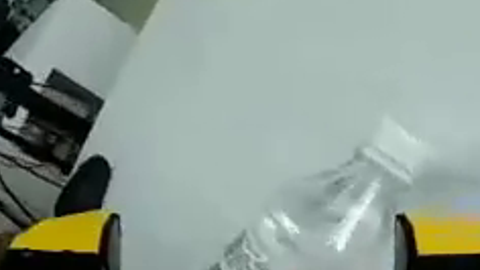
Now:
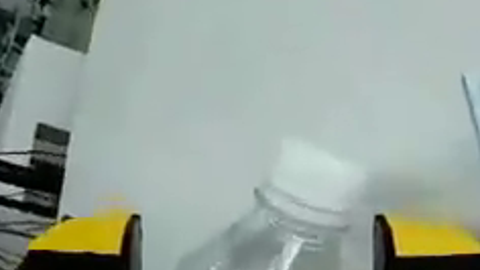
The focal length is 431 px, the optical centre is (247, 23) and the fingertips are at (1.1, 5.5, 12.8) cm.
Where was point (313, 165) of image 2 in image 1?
[398, 137]
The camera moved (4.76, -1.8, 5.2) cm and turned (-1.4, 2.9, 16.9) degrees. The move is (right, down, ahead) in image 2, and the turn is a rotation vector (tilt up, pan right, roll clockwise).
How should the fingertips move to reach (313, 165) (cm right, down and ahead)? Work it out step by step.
Same point in image 1: (398, 137)
Lens distortion: too large to triangulate
Depth by eye: about 12.0 cm
Right of the camera: about 1.9 cm
Down from the camera: about 4.1 cm
Offset = (right, down, depth) - fingertips = (1.9, 4.1, 12.0) - (1.1, 5.5, 12.8) = (0.8, -1.4, -0.8) cm
Between the fingers? maybe
